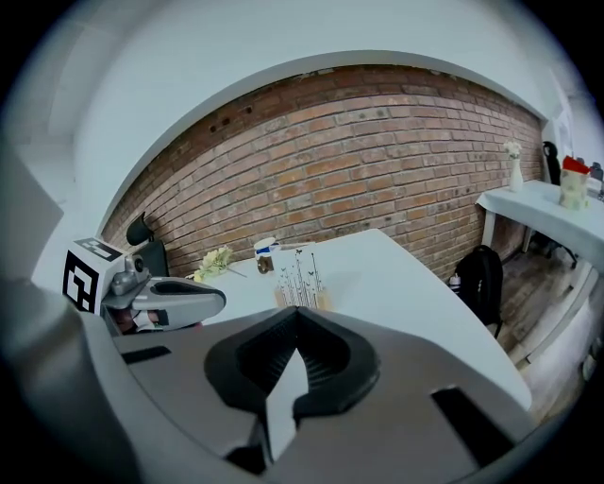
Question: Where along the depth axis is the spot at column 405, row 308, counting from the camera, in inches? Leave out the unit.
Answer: 7.7

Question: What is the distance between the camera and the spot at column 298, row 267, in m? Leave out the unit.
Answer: 0.235

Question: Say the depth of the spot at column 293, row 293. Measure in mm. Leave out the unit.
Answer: 250

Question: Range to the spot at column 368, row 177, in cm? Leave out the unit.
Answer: 54.1

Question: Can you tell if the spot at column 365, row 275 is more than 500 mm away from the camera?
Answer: no

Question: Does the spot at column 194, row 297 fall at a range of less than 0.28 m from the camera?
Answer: yes

